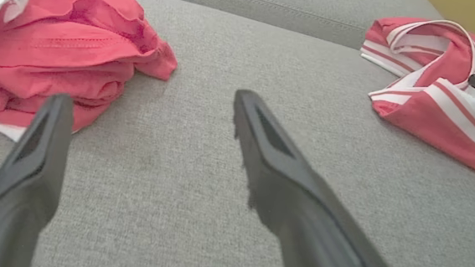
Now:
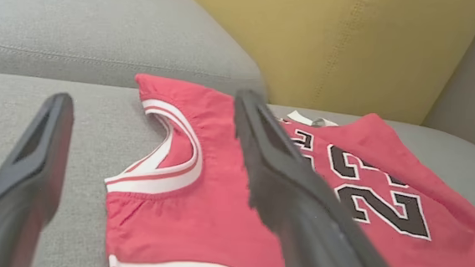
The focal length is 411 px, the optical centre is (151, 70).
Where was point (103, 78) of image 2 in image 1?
[288, 26]
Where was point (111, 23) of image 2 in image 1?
out of view
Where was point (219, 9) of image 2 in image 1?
out of view
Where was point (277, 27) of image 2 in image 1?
out of view
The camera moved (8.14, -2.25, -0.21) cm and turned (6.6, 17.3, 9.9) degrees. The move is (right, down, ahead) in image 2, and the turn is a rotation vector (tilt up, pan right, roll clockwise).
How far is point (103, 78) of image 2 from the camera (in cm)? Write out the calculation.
Same point in image 1: (288, 26)
Lens distortion: small
With the camera's turn undone = (288, 26) rotated by (-6.6, -17.3, -9.9) degrees = (154, 63)
Parallax in x = 154 - 103 = 51 px
Pixels from centre = 154 - 151 = 3 px
Depth = (focal length * move right - pixels from centre * move ahead) / parallax = (411 * 8.14 - 3 * (-0.21)) / 51 = (3345.54 - (-0.63)) / 51 = 3346.17 / 51 = 65.6 cm
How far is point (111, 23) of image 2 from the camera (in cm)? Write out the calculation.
Same point in image 1: out of view, so can't triangulate
Estimated depth ≈ 73.6 cm
